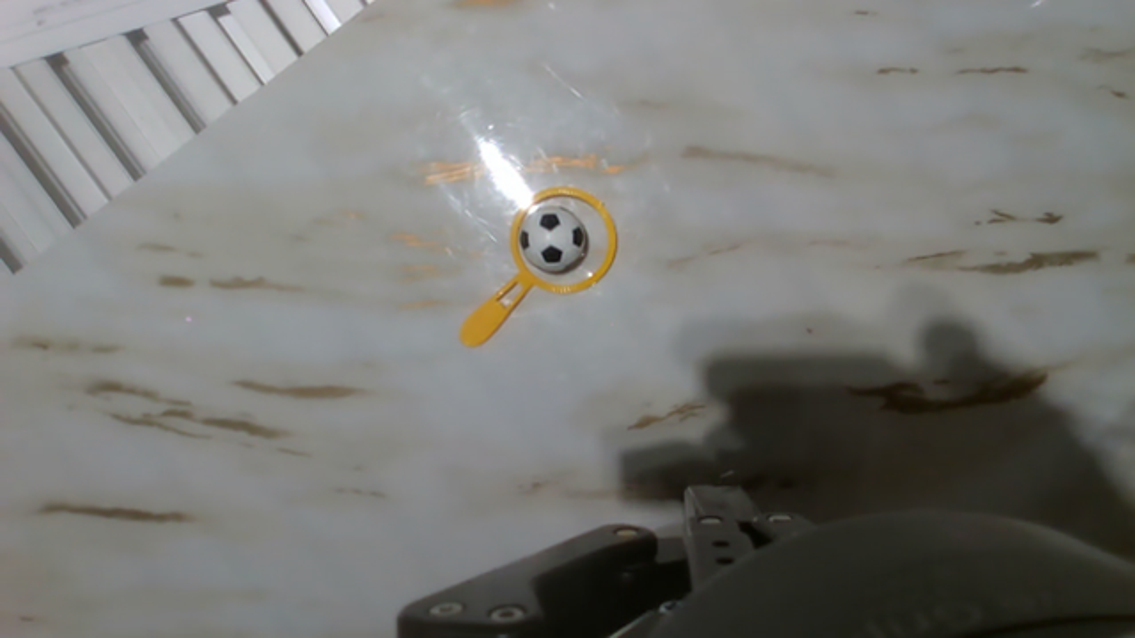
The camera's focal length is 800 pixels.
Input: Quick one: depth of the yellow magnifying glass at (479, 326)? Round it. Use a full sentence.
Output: From the lens, the yellow magnifying glass at (479, 326) is about 46 centimeters away.
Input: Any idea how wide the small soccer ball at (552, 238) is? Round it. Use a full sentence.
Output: A grasp on the small soccer ball at (552, 238) requires a jaw opening of about 4 centimeters.
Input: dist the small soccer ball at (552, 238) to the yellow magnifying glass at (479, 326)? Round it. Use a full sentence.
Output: The actual distance between the small soccer ball at (552, 238) and the yellow magnifying glass at (479, 326) is close to 7 centimeters.
